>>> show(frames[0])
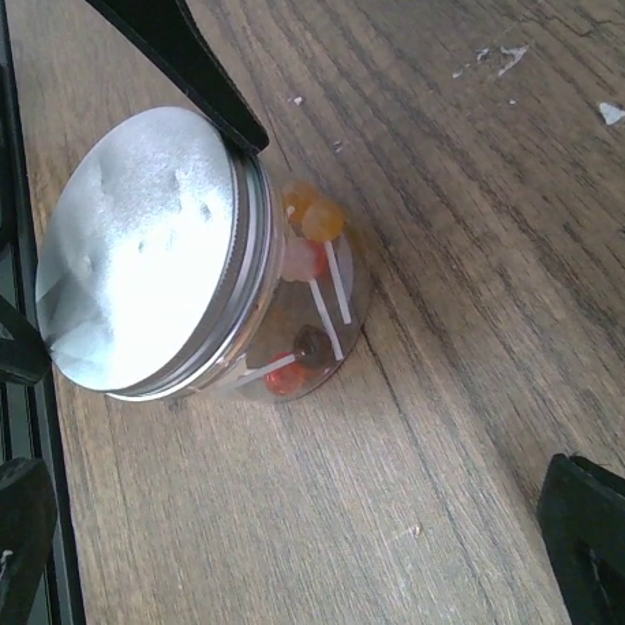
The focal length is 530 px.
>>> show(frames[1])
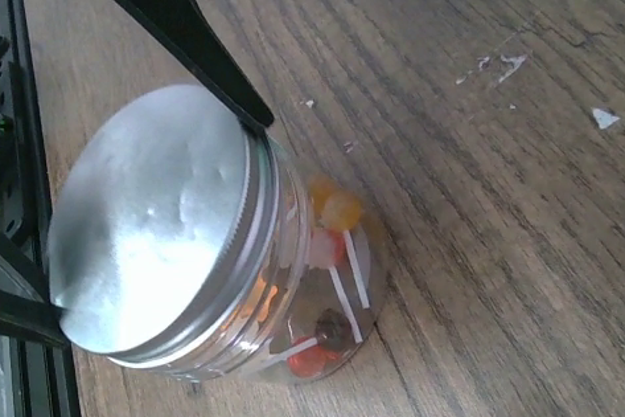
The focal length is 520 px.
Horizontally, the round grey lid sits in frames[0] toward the left.
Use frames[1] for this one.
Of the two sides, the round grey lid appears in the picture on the left.
